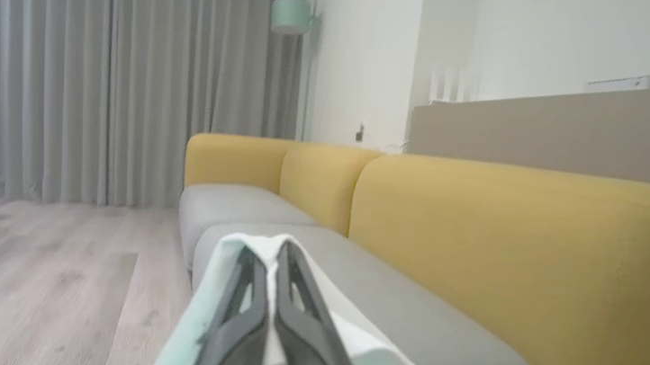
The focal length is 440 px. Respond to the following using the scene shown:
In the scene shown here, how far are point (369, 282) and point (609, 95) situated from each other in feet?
2.44

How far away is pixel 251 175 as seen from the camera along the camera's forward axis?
9.523ft

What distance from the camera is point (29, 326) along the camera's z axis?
4.294ft

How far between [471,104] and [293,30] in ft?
6.44

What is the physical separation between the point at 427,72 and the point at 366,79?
1.683 feet

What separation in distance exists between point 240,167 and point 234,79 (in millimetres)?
1114

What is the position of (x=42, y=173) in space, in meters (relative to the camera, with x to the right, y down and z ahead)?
(-2.252, -0.088, 3.274)

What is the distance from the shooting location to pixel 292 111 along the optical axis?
3.87m

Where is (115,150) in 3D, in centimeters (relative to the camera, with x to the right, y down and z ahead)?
(-170.1, -26.9, 343.3)

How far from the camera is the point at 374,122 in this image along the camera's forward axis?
239.8 centimetres

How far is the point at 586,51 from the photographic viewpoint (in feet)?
5.14

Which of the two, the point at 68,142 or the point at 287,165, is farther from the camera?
the point at 68,142

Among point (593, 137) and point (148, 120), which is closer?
point (593, 137)

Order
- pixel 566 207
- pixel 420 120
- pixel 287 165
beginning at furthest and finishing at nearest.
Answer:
pixel 287 165 > pixel 420 120 > pixel 566 207

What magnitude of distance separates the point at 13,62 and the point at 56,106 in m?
0.43

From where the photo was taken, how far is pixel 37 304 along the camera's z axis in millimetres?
1477

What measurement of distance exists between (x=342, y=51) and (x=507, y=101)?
1.61 meters

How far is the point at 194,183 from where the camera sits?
9.291 ft

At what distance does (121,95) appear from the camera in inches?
133.92

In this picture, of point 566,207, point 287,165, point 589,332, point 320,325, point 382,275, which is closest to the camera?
point 320,325

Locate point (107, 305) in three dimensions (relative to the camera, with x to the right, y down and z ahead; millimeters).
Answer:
(-828, 467, 1560)

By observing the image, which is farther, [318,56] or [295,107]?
[295,107]

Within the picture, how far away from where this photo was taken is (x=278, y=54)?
12.386ft
